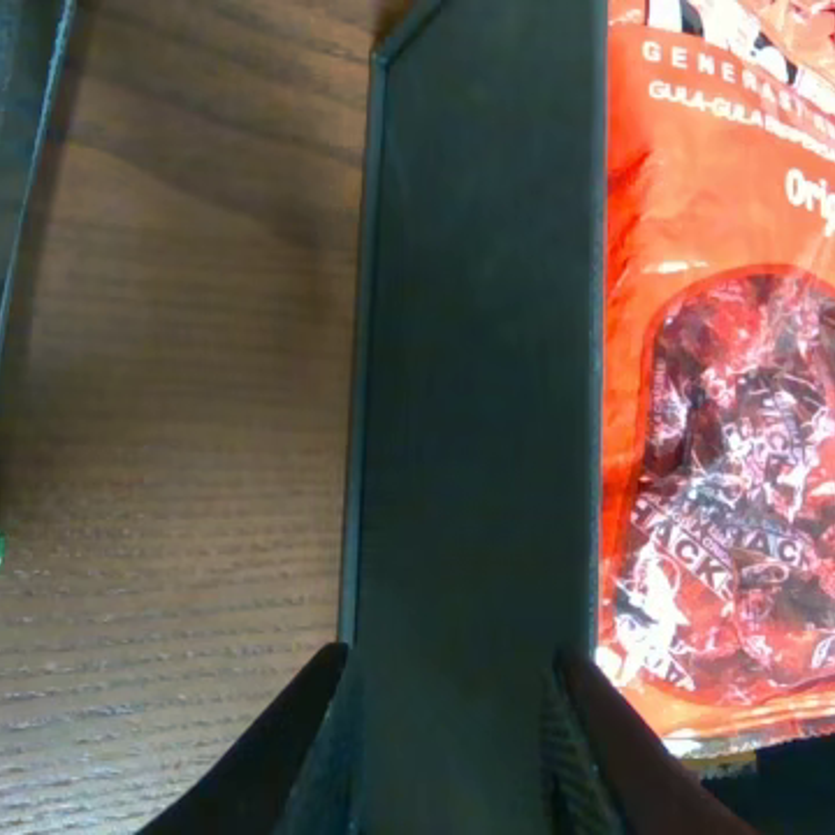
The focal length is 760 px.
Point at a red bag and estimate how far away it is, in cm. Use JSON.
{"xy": [794, 548], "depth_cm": 13.6}
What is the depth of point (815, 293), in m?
0.14
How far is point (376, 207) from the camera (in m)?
0.18
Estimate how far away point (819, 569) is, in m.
0.14
